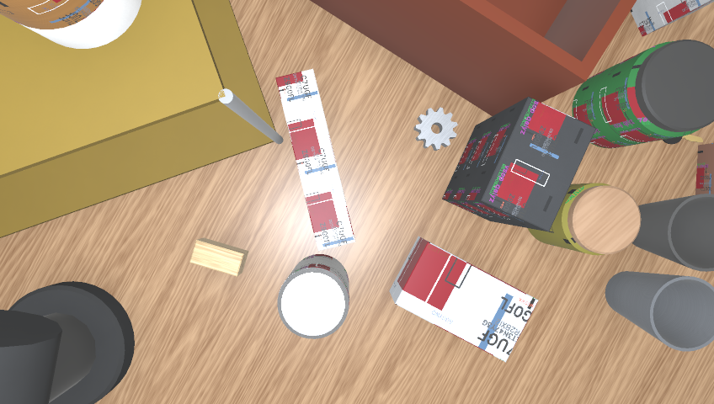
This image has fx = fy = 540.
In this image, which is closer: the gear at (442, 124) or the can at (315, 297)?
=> The can.
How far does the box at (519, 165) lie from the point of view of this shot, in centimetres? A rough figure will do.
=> 44 centimetres.
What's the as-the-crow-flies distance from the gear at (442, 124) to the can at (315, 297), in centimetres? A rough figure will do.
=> 24 centimetres.
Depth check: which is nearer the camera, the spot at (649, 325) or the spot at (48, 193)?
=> The spot at (649, 325).
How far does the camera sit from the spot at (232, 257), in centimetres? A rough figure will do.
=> 58 centimetres.
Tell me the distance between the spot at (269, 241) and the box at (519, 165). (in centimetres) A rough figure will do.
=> 30 centimetres.
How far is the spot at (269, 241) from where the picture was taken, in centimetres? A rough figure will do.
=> 61 centimetres.
